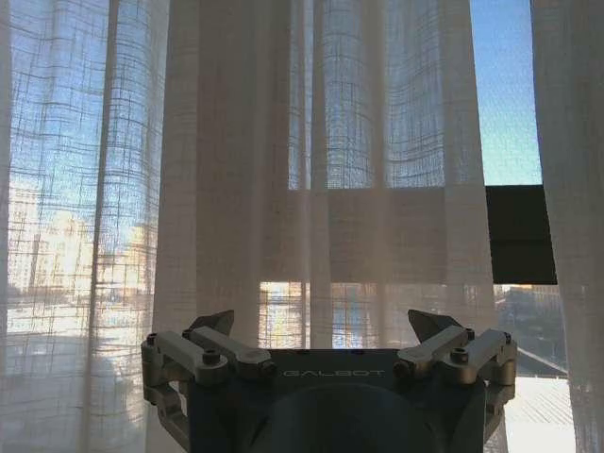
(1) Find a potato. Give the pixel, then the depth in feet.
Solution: I don't see any potato in this image.
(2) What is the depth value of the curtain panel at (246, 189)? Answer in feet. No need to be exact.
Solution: 22 feet
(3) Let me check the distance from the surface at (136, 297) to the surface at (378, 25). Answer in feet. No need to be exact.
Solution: 21 feet
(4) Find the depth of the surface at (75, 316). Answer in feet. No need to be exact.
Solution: 22 feet
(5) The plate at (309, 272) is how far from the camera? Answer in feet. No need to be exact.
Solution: The camera can't see the plate from here.
